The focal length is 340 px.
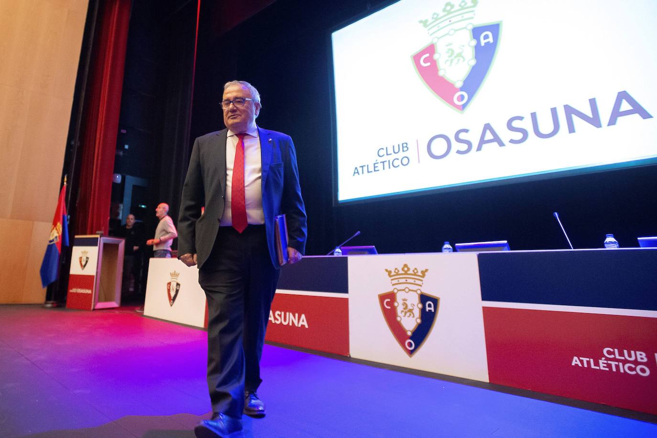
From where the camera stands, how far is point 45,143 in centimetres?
519

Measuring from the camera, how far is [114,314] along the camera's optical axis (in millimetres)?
4094

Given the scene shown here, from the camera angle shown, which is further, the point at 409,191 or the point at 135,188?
the point at 135,188

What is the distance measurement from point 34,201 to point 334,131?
4.70 metres

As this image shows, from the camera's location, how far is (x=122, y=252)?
16.0 feet

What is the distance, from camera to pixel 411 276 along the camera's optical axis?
2.01m

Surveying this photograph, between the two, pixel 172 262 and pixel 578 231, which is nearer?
pixel 578 231

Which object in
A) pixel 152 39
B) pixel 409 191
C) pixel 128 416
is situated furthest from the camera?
pixel 152 39

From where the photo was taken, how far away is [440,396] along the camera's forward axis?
1.58 m

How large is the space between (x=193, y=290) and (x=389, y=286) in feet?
6.98

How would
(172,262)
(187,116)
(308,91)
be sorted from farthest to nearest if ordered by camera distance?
(187,116)
(308,91)
(172,262)

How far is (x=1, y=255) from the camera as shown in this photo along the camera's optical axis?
4754 mm

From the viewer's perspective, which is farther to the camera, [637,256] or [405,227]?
[405,227]

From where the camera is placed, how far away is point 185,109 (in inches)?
223

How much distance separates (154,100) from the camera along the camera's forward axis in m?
6.41

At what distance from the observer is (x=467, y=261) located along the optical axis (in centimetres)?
185

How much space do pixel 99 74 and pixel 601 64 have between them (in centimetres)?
669

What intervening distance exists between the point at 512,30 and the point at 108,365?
341cm

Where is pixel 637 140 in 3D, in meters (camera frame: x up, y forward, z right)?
(0.45, 1.96, 1.76)

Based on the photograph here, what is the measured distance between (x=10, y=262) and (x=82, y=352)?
3.79m

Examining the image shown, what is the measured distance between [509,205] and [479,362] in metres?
1.41

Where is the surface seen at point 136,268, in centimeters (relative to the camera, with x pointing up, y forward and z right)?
(-81, 558, -311)

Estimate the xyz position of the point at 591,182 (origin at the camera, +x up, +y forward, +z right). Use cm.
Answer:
(25, 236, 180)
